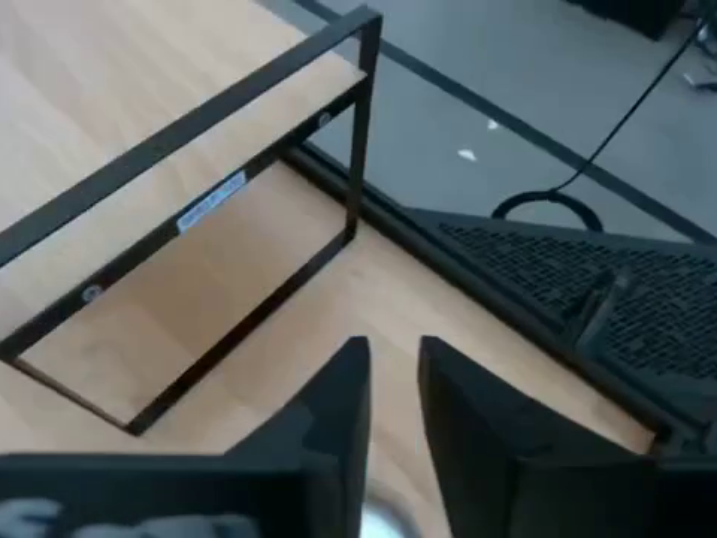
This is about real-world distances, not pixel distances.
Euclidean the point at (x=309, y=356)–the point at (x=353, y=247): 0.09 metres.
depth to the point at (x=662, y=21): 1.86 metres.
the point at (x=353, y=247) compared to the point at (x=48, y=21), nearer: The point at (x=48, y=21).
